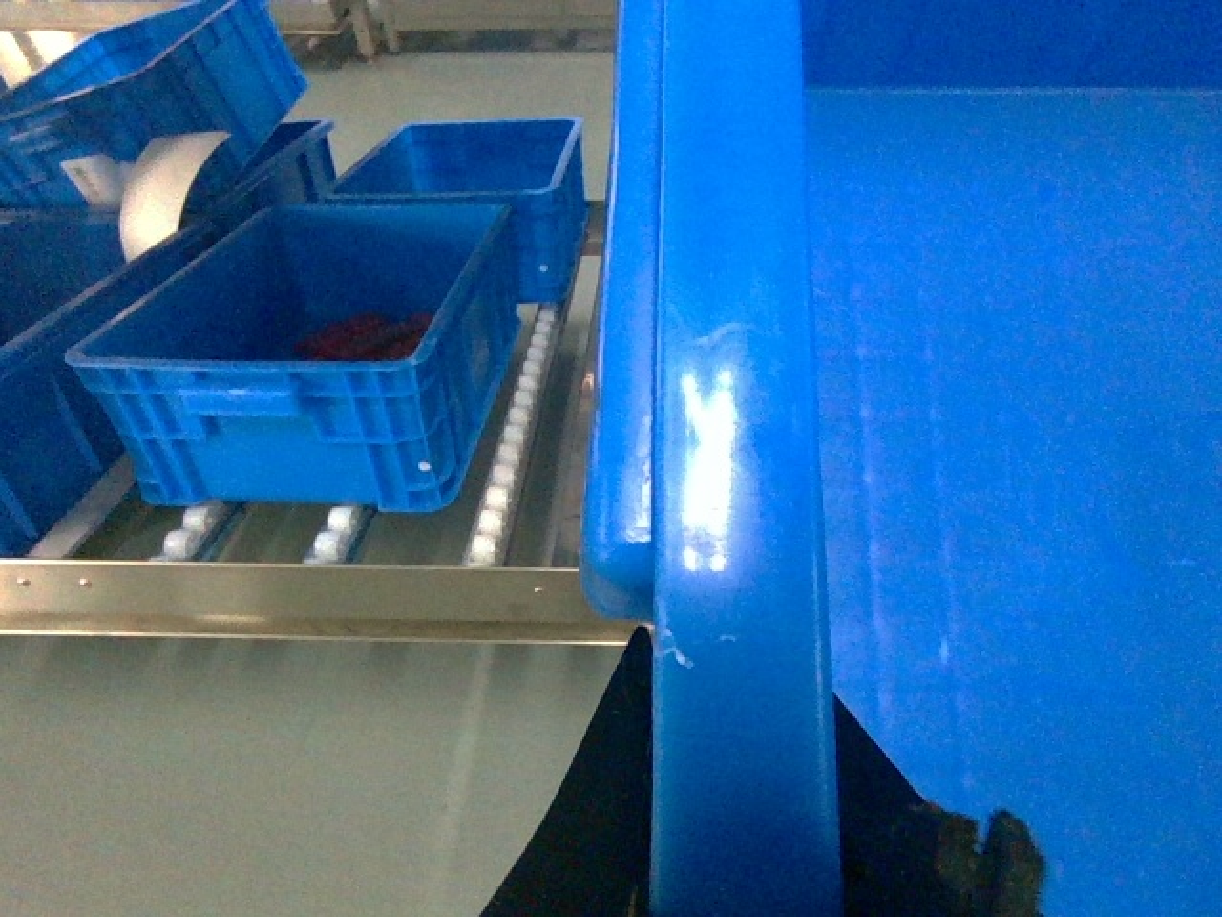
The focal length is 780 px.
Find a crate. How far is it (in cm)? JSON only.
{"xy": [222, 419], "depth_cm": 69.4}
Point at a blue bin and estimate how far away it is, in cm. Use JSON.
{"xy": [205, 65], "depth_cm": 104.6}
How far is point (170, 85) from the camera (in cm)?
99.2
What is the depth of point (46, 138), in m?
0.990
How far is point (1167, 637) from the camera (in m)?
0.225
